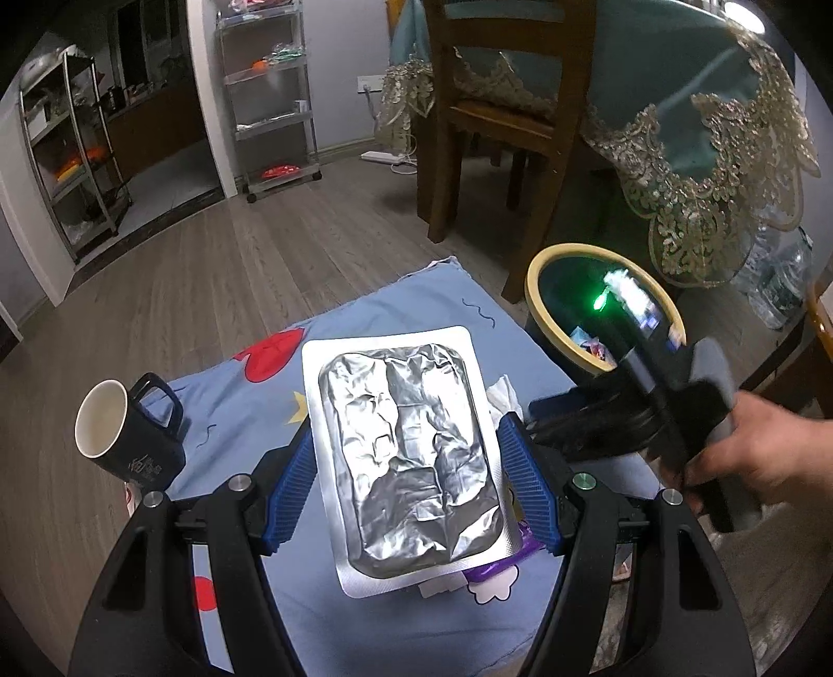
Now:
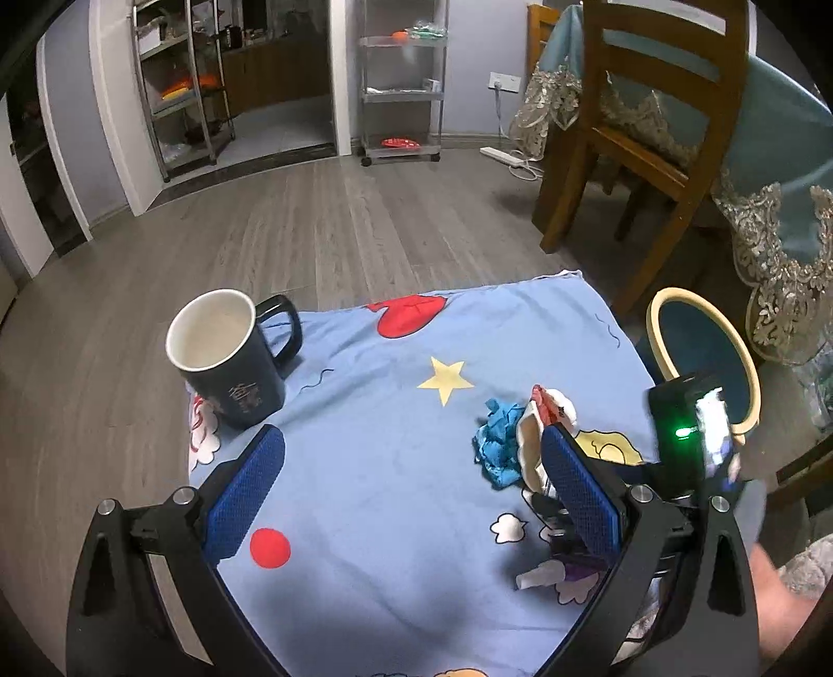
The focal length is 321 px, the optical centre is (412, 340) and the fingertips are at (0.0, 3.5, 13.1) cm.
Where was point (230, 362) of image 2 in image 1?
[118, 443]
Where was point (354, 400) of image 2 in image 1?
[236, 449]
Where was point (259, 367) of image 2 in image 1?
[147, 441]
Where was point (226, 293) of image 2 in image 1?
[107, 383]
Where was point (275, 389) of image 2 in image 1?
[171, 454]
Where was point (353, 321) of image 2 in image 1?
[222, 376]
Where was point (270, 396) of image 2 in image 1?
[168, 462]
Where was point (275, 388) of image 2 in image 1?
[172, 454]
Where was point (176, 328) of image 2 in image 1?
[78, 423]
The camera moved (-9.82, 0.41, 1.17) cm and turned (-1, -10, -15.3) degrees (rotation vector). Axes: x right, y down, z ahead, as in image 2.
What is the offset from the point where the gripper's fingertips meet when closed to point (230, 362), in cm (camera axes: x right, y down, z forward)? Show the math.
Match in image 1: (118, 443)
Lens distortion: too large to triangulate
Depth ~ 20.0 cm
Right of the camera ~ -12.9 cm
Down from the camera ~ 1.5 cm
Offset = (right, down, depth) - fingertips = (-12.9, 1.5, 20.0) - (0.0, 3.5, 13.1) = (-12.9, -2.0, 6.9) cm
Between the fingers? no
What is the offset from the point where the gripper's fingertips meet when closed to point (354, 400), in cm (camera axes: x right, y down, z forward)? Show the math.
Match in image 1: (236, 449)
Lens distortion: too large to triangulate
Depth ~ 30.1 cm
Right of the camera ~ -5.6 cm
Down from the camera ~ 5.7 cm
Offset = (right, down, depth) - fingertips = (-5.6, 5.7, 30.1) - (0.0, 3.5, 13.1) = (-5.6, 2.2, 17.0) cm
Between the fingers? no
